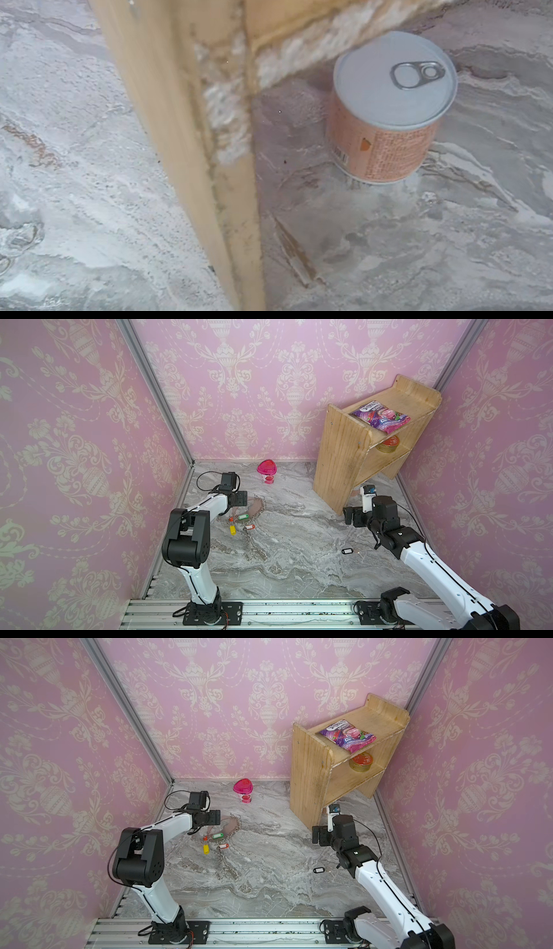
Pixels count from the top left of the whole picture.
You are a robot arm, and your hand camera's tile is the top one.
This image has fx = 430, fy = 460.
In this image, the depth of the can at (389, 107) is roughly 26.5 cm.
The breadth of the can at (389, 107) is about 7.1 cm.
